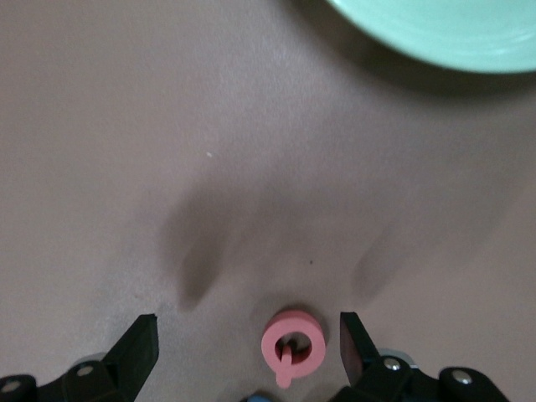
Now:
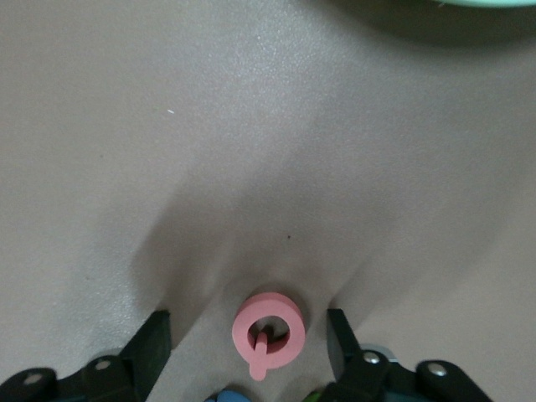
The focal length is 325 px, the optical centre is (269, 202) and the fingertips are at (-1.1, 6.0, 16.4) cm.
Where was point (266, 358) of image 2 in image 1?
[291, 368]
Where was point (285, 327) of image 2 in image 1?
[307, 342]
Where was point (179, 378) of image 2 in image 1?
[214, 384]
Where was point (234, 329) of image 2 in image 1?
[263, 342]
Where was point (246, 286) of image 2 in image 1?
[273, 304]
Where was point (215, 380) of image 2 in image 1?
[245, 387]
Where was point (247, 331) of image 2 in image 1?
[274, 344]
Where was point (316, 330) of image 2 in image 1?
[334, 343]
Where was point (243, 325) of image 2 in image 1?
[271, 339]
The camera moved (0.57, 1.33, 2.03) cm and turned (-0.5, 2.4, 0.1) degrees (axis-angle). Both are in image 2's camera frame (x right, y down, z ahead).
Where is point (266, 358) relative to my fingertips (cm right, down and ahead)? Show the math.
Match in image 1: (291, 368)
Lens distortion: small
With the camera's turn undone = (291, 368) rotated by (0.5, -2.4, -0.1) degrees = (278, 364)
Disparity in x = 278 - 266 = 12 px
Pixels from centre = 278 - 269 = 9 px
Depth = (focal length * move right - pixels from centre * move ahead) / disparity = (325 * 0.57 - 9 * 2.03) / 12 = (185.25 - 18.27) / 12 = 166.98 / 12 = 13.9 cm
Right of the camera = (x - centre x) * depth / focal length = (266 - 269) * 13.9 / 325 = -0.1 cm
Down from the camera = (y - centre y) * depth / focal length = (358 - 202) * 13.9 / 325 = 6.7 cm
Offset = (right, down, depth) - fingertips = (-0.1, 6.7, 13.9) - (-1.1, 6.0, 16.4) = (1.0, 0.7, -2.5) cm
Between the fingers? maybe
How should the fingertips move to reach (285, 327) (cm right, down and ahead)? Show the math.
Match in image 1: (307, 342)
Lens distortion: small
With the camera's turn undone = (307, 342) rotated by (0.5, -2.4, -0.1) degrees = (293, 338)
Disparity in y = 338 - 327 = 11 px
Pixels from centre = 338 - 202 = 136 px
Depth = (focal length * move down - pixels from centre * move ahead) / disparity = (325 * 1.33 - 136 * 2.03) / 11 = (432.25 - 276.08) / 11 = 156.17 / 11 = 14.2 cm
Right of the camera = (x - centre x) * depth / focal length = (285 - 269) * 14.2 / 325 = 0.7 cm
Down from the camera = (y - centre y) * depth / focal length = (327 - 202) * 14.2 / 325 = 5.5 cm
Offset = (right, down, depth) - fingertips = (0.7, 5.5, 14.2) - (-1.1, 6.0, 16.4) = (1.8, -0.5, -2.2) cm
Between the fingers? yes
